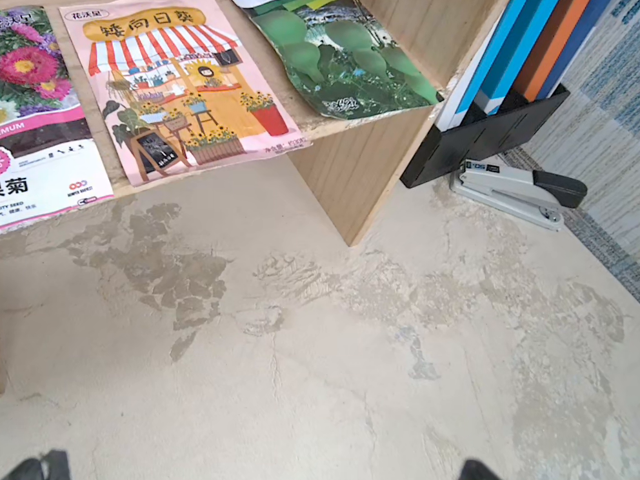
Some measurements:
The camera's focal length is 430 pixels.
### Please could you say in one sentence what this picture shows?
It shows colourful packets on a wooden shelf, with a stapler and a holder of folders or books nearby on a mottled beige surface.

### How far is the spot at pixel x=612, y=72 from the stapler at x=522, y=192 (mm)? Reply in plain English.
The 3D distance between the spot at pixel x=612, y=72 and the stapler at x=522, y=192 comes to 175 millimetres.

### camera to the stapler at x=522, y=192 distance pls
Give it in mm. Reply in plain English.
By my estimate, the stapler at x=522, y=192 is 598 millimetres from the camera.

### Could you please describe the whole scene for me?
A light wooden shelf holds several colourful printed packets, some with flowers on them, above a worn, cracked-looking beige surface. To the right, a black holder contains blue, white and orange folders or books, with a silver and black stapler beside it. Dark tips, probably of the gripper, show at the bottom edge.

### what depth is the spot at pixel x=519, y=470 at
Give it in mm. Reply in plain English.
The spot at pixel x=519, y=470 sits 434 millimetres from the camera.

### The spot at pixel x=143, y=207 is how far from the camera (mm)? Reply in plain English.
The distance from the camera to the spot at pixel x=143, y=207 is 464 millimetres.

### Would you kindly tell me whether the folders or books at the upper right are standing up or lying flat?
They are standing up in a holder.

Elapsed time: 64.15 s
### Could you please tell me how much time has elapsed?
The elapsed time is 64.15 s.

